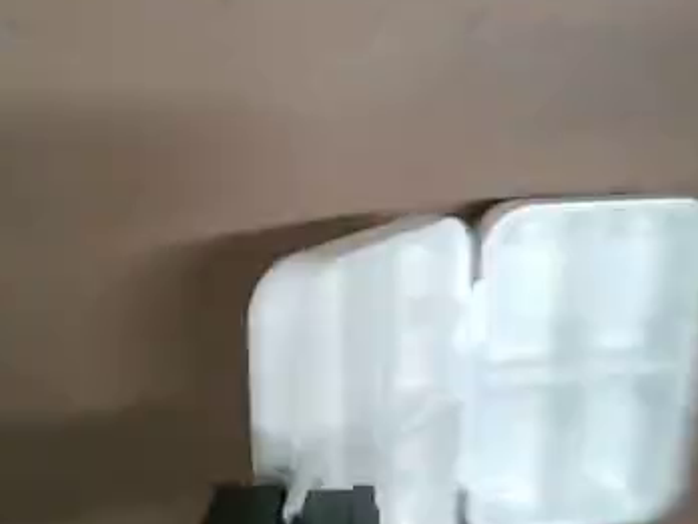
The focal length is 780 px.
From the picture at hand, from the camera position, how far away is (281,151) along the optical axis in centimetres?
21.0

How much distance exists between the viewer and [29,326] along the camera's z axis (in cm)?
20.7

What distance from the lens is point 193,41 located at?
0.20 m

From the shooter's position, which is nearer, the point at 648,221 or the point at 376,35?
the point at 376,35

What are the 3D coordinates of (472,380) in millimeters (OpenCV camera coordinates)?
(36, 35, 228)

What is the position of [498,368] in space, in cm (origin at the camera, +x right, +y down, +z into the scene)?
(4.4, 3.2, 23.1)

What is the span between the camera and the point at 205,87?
7.95 inches

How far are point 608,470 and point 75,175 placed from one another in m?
0.18

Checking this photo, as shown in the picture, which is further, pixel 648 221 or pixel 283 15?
pixel 648 221

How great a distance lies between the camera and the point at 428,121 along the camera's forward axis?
0.22 meters

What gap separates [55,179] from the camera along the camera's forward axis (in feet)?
0.66

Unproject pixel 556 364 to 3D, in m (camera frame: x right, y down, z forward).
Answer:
(0.063, 0.031, 0.235)

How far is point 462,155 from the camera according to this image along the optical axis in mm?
220

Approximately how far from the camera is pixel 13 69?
0.19 metres

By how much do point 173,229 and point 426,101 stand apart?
0.08 meters

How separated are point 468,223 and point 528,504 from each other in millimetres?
93

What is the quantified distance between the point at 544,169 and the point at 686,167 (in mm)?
46

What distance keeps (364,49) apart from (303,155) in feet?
0.11

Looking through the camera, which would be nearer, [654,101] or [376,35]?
[376,35]

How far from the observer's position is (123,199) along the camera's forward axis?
0.671 ft

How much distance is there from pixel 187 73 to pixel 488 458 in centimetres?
14.2
